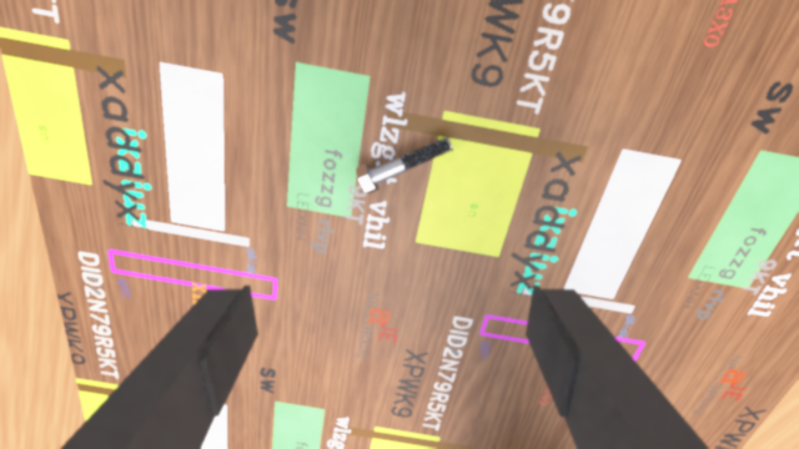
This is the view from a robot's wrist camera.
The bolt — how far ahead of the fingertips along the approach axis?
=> Around 10.9 cm.
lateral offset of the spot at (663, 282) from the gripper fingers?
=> 14.1 cm right.
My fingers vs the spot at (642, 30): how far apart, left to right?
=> 10.1 cm right.
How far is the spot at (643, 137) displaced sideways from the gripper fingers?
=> 11.2 cm right.
